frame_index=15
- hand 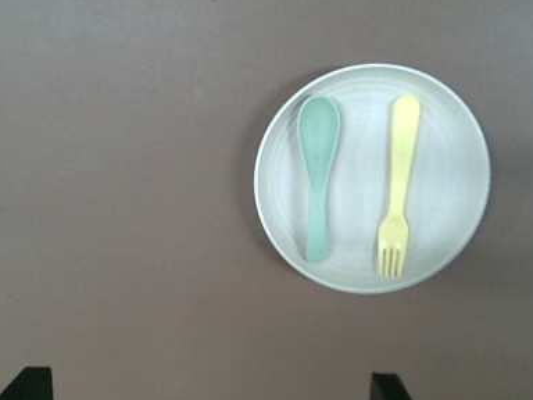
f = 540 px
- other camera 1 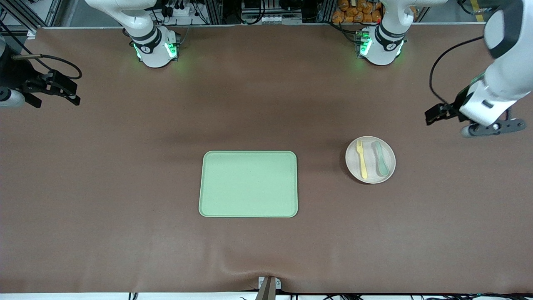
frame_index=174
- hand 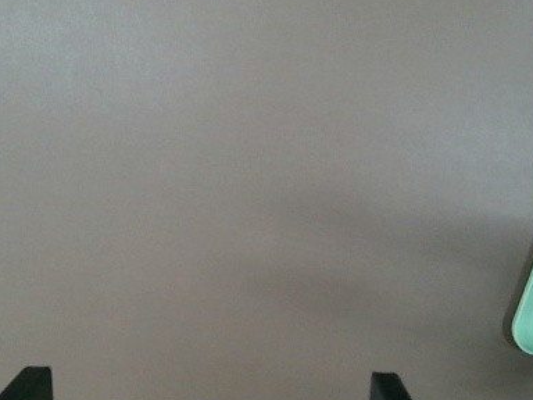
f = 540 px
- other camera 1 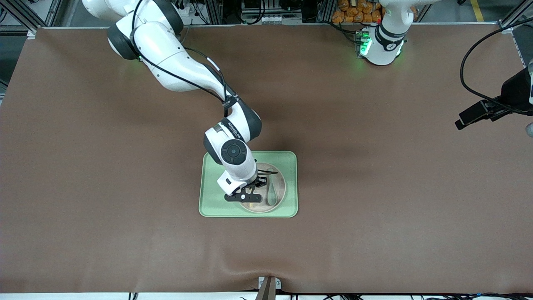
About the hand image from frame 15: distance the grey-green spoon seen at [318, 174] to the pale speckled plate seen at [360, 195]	0.045 meters
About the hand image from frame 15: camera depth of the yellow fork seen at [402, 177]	0.477 meters
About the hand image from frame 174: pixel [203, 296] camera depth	0.621 meters
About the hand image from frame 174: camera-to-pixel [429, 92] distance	0.612 meters
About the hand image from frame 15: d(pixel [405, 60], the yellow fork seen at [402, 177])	0.100 meters
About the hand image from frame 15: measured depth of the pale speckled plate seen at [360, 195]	0.489 meters
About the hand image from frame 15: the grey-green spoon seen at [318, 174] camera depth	0.474 meters
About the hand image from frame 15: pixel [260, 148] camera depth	0.465 meters
